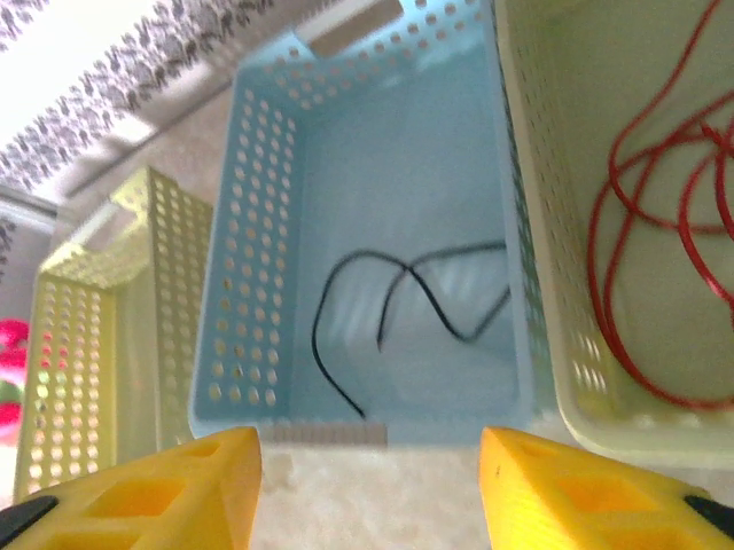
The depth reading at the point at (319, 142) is three hundred ninety-nine millimetres.
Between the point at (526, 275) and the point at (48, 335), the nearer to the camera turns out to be the point at (526, 275).
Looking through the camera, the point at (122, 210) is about four hundred forty-six millimetres away.
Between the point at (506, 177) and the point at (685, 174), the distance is one hundred nine millimetres.
